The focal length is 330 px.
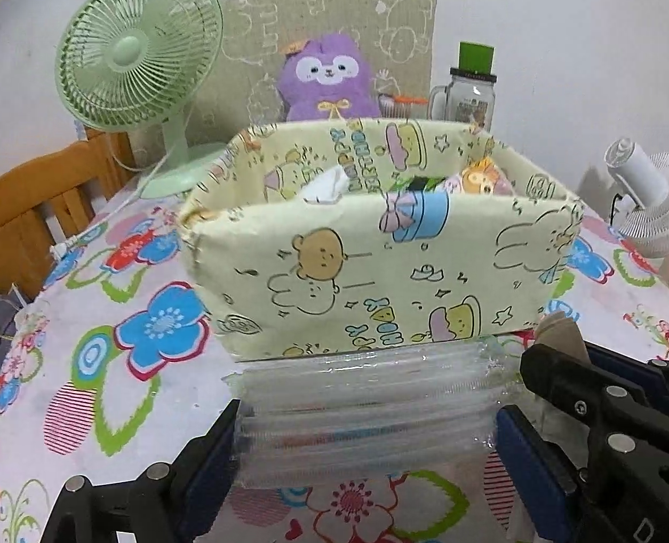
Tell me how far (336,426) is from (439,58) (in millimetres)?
604

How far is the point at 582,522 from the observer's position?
3.4 centimetres

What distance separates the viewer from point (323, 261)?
13.1 centimetres

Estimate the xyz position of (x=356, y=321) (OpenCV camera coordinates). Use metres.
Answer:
(0.010, 0.024, 0.158)

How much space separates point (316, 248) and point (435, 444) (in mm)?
83

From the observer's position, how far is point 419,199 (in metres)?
0.122

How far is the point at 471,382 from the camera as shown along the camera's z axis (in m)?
0.099

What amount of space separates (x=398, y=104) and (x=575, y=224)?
0.400 meters

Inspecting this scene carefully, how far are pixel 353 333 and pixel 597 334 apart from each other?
181mm

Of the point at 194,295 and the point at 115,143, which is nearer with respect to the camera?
the point at 194,295

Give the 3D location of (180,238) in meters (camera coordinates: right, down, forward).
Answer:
(-0.061, -0.015, 0.120)

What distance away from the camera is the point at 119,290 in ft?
0.811

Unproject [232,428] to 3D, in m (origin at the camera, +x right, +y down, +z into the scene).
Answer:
(-0.032, 0.046, 0.088)

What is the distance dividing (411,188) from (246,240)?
14.9cm

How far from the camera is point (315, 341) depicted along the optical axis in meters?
0.167

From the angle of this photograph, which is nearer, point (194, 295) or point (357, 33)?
point (194, 295)

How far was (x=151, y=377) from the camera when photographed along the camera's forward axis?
17.7 cm

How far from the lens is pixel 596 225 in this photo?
304 mm

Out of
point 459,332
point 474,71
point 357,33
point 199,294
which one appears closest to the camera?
point 199,294

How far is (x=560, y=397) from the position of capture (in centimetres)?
7.9

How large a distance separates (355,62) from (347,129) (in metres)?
0.274

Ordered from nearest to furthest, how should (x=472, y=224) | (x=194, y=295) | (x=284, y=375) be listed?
(x=284, y=375) → (x=472, y=224) → (x=194, y=295)

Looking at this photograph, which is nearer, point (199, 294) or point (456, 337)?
point (199, 294)
